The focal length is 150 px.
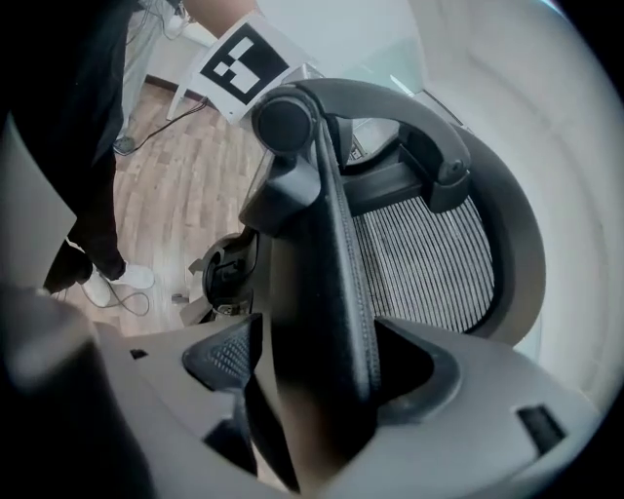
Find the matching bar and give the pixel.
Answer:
(322,245)

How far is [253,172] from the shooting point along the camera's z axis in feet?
4.547
